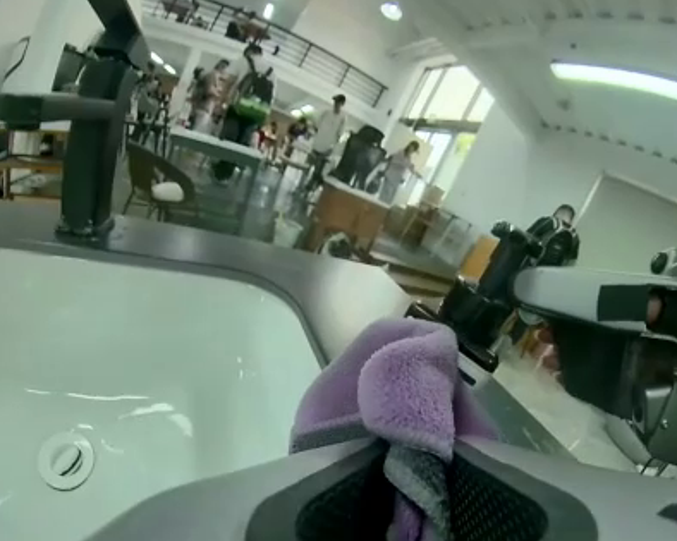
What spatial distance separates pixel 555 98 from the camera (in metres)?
2.277

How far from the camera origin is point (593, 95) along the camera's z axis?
1.728 m

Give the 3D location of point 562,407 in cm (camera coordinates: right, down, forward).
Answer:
(216.8, 134.8, 172.8)

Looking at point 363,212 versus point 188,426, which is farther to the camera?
point 363,212

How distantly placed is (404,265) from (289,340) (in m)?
2.999

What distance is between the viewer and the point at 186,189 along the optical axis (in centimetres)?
160.1

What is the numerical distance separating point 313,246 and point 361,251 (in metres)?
0.487

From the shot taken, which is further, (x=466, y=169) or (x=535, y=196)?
(x=466, y=169)

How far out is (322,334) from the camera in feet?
0.741

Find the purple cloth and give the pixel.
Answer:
[402,389]

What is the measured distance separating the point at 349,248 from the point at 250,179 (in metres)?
1.064

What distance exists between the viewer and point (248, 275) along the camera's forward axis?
0.277 metres

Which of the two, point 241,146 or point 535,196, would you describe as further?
point 535,196

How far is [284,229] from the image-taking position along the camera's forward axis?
2.521 m

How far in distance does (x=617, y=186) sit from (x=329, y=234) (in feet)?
12.344

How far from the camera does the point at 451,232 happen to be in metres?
3.914

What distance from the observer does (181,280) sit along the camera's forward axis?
23.8cm

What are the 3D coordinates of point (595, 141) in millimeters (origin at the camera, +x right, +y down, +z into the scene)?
(3307, -1966, 2338)
